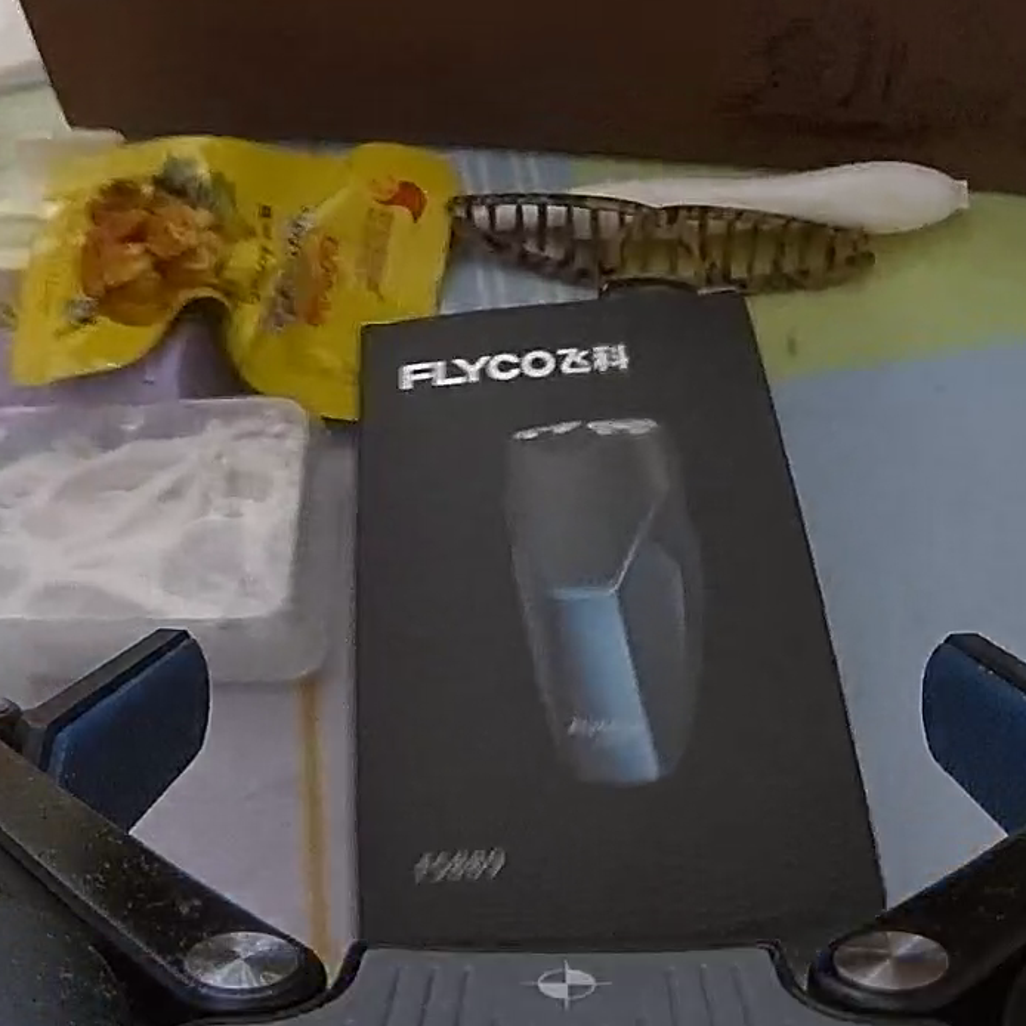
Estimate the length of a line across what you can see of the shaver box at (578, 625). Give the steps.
Actual size: about 7.9 cm
Endpoints: (358, 628), (825, 622)
Size in the image = sqrt((825 - 358)^2 + (628 - 622)^2) = 467 px
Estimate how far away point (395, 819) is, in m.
0.161
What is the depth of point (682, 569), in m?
0.186
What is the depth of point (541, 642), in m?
0.179
